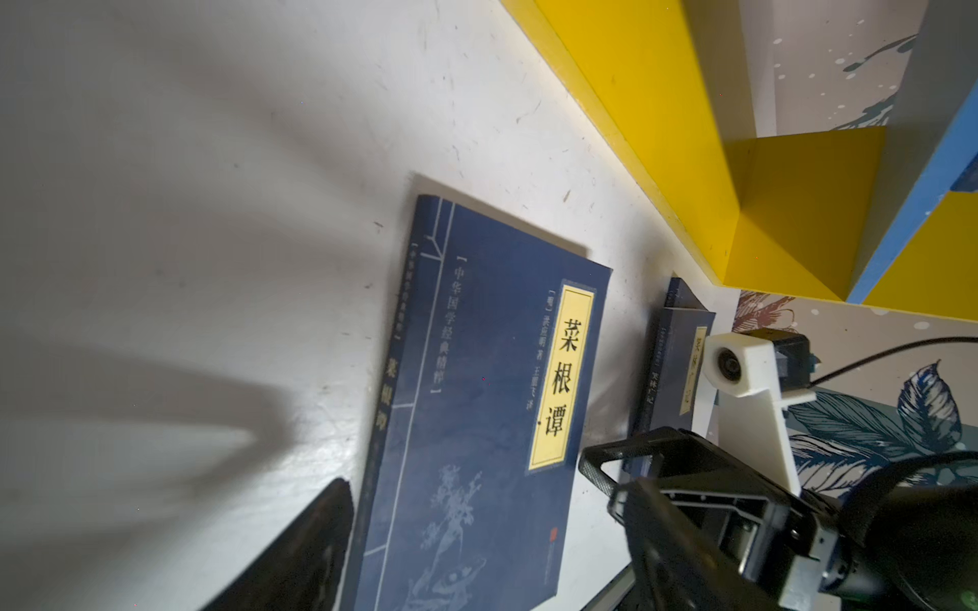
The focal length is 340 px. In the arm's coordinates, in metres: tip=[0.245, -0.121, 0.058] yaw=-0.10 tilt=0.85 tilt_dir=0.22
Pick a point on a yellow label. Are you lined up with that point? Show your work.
Yellow label: pixel (572, 321)
Spot straight below the gripper: (398, 433)
Offset right in the image ≈ 0.104 m
Offset up in the image ≈ 0.018 m
Image right, in the arm's axes = (cos(yaw), sin(yaw)) = (cos(-0.10), sin(-0.10)) = (0.995, -0.100)
Image up, in the arm's axes = (-sin(yaw), cos(yaw)) = (0.100, 0.995)
Move = offset right · image right + offset up · image up = 0.104 · (0.995, -0.100) + 0.018 · (0.100, 0.995) = (0.105, 0.008) m
Target = tip + move = (0.245, -0.121) + (0.105, 0.008) = (0.350, -0.113) m
Length of the move = √(0.105² + 0.008²) = 0.105 m
Lined up (within 0.02 m)? 0.105 ≥ 0.02, so no
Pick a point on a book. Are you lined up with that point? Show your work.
Book: pixel (463, 507)
Spot straight below the gripper: (398, 433)
Offset right in the image ≈ 0.028 m
Offset up in the image ≈ -0.046 m
Image right, in the arm's axes = (cos(yaw), sin(yaw)) = (cos(-0.10), sin(-0.10)) = (0.995, -0.100)
Image up, in the arm's axes = (-sin(yaw), cos(yaw)) = (0.100, 0.995)
Move = offset right · image right + offset up · image up = 0.028 · (0.995, -0.100) + (-0.046) · (0.100, 0.995) = (0.023, -0.049) m
Target = tip + move = (0.245, -0.121) + (0.023, -0.049) = (0.268, -0.170) m
Length of the move = √(0.023² + (-0.049)²) = 0.054 m
Lined up (within 0.02 m)? 0.054 ≥ 0.02, so no
